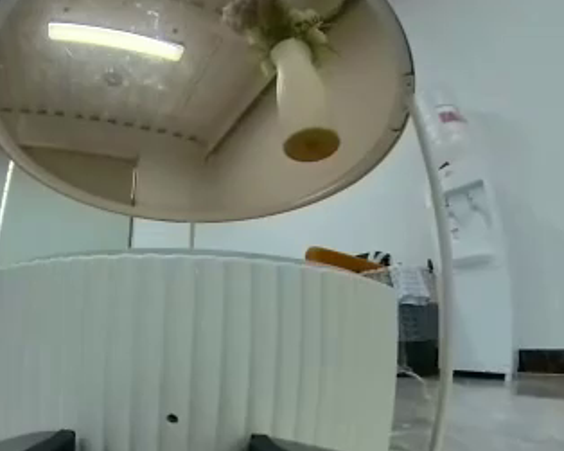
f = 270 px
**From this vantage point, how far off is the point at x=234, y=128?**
16.7 in from the camera.

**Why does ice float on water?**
Ice is less dense than liquid water.

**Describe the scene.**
A low view of an indoor room shows a round see-through tabletop overhead with a pale vase of flowers on it, and a lit ceiling light beyond. A white ribbed, curved piece of furniture fills the lower left. Behind it are an orange item, a basket with cloth on it, and a white water dispenser by the wall.

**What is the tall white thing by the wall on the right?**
A water dispenser.

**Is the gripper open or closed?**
It's open.

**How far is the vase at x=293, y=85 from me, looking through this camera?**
I'd say 14.2 in.

